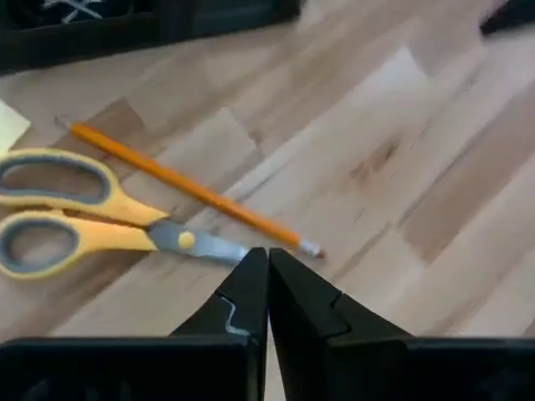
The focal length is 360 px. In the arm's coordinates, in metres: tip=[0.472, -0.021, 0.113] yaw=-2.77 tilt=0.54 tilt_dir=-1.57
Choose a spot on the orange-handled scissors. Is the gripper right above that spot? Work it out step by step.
Orange-handled scissors: pixel (163, 234)
Going straight down, the gripper lands at: (217, 262)
Offset right in the image ≈ -0.033 m
Offset up in the image ≈ 0.017 m
Image right, in the arm's axes = (cos(yaw), sin(yaw)) = (cos(-2.77), sin(-2.77)) = (-0.932, -0.363)
Image up, in the arm's axes = (-sin(yaw), cos(yaw)) = (0.363, -0.932)
Move = offset right × image right + offset up × image up = -0.033 × (-0.932, -0.363) + 0.017 × (0.363, -0.932) = (0.037, -0.004) m
New position = tip + move = (0.472, -0.021) + (0.037, -0.004) = (0.509, -0.025) m
Distance to move = √(0.037² + (-0.004)²) = 0.037 m
Lined up (within 0.02 m)? 0.037 ≥ 0.02, so no
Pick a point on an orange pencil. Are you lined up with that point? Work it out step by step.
Orange pencil: pixel (86, 133)
Going straight down, the gripper lands at: (217, 262)
Offset right in the image ≈ -0.080 m
Offset up in the image ≈ 0.077 m
Image right, in the arm's axes = (cos(yaw), sin(yaw)) = (cos(-2.77), sin(-2.77)) = (-0.932, -0.363)
Image up, in the arm's axes = (-sin(yaw), cos(yaw)) = (0.363, -0.932)
Move = offset right × image right + offset up × image up = -0.080 × (-0.932, -0.363) + 0.077 × (0.363, -0.932) = (0.103, -0.043) m
New position = tip + move = (0.472, -0.021) + (0.103, -0.043) = (0.575, -0.064) m
Distance to move = √(0.103² + (-0.043)²) = 0.112 m
Lined up (within 0.02 m)? 0.112 ≥ 0.02, so no
